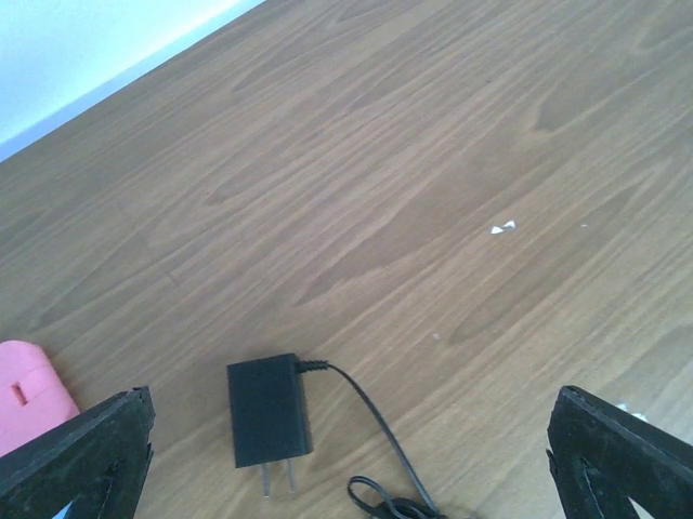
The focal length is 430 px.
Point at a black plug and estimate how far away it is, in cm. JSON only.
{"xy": [271, 427], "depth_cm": 19.9}
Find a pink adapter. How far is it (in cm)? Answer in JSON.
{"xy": [37, 402], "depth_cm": 21.7}
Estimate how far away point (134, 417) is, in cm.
8.9
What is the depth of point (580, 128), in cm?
28.0
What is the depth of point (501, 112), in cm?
28.8
